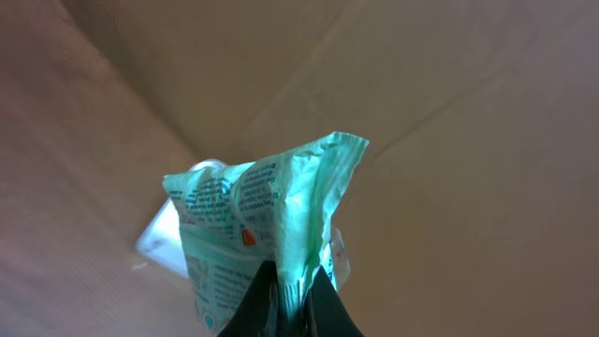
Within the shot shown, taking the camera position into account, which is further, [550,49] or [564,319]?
[564,319]

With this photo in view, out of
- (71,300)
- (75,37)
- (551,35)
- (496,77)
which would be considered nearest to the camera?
(551,35)

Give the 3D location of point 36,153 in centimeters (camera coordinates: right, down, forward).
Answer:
(-31.2, -1.6, 36.0)

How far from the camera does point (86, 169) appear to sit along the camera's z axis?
15.08 inches

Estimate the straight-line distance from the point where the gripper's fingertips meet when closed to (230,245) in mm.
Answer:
33

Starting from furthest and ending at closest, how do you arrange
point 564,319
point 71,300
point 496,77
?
point 564,319 → point 71,300 → point 496,77

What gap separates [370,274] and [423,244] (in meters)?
0.10

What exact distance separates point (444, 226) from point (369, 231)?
0.318 ft

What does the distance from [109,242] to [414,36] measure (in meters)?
0.40

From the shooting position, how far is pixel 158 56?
483 millimetres

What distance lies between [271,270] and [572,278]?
0.40 metres

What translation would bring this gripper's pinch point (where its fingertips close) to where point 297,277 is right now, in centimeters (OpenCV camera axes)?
(0.0, -0.5, -1.2)

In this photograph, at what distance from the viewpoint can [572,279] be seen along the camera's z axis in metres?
0.32

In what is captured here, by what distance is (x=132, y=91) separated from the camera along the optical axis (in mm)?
492

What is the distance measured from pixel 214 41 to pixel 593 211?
0.47m

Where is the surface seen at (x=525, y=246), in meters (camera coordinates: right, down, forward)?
(0.252, 0.087, 0.331)

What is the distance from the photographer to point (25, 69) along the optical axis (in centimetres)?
40.9

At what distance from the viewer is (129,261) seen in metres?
0.35

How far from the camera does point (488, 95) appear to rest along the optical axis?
0.948 feet

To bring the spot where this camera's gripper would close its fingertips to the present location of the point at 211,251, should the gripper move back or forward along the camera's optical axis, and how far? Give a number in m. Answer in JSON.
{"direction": "forward", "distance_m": 0.030}

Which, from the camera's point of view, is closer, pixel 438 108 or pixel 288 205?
pixel 288 205

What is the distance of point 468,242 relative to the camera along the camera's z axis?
0.36 m

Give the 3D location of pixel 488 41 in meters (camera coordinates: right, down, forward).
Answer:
(0.174, -0.114, 0.273)

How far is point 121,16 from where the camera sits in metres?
0.49

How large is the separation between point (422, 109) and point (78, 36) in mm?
541

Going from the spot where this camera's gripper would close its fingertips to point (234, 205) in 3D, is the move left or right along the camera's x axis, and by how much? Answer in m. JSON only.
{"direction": "left", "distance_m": 0.022}
